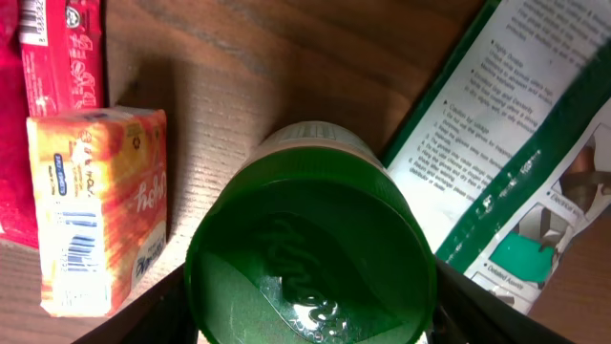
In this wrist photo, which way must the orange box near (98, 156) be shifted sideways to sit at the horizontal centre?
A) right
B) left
A) right
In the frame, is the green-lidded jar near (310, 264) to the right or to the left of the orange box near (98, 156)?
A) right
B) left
A) right
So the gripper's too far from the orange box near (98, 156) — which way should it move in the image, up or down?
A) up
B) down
A) up
